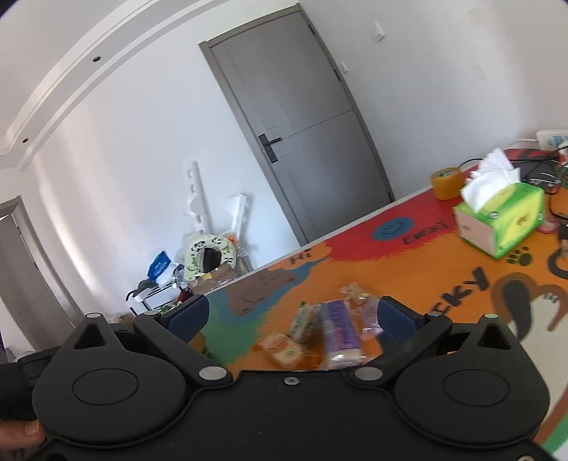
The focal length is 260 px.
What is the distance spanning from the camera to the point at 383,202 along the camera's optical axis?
2085mm

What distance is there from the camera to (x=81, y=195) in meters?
1.868

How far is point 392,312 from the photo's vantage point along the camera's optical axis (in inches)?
4.40

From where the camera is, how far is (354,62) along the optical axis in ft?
4.696

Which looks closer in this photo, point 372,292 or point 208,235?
point 372,292

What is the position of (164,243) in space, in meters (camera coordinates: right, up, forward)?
(-1.064, -0.077, 2.057)

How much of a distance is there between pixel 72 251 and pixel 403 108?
10.005ft

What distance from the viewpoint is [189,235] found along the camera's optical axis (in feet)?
5.810

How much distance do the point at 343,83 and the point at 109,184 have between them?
2.092 meters

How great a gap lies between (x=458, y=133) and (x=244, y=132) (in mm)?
1469

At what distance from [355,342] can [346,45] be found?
5.738 ft

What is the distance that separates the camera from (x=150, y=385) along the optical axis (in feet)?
0.159

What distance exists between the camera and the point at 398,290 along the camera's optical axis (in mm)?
355

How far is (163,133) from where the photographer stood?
5.912ft

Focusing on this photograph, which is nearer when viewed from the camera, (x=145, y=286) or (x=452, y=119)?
(x=452, y=119)

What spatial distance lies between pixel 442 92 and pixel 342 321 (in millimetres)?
1016

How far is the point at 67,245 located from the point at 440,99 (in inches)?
125.35

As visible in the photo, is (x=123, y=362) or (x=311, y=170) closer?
(x=123, y=362)

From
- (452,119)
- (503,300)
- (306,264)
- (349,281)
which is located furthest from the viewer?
(452,119)

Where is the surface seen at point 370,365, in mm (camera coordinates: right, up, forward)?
(21, -35, 63)

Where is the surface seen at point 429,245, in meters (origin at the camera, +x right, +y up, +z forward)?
(0.234, -0.021, 0.410)

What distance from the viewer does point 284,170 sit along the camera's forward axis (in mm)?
1966

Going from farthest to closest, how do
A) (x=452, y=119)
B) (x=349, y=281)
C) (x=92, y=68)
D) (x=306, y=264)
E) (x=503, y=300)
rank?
(x=92, y=68), (x=452, y=119), (x=306, y=264), (x=349, y=281), (x=503, y=300)
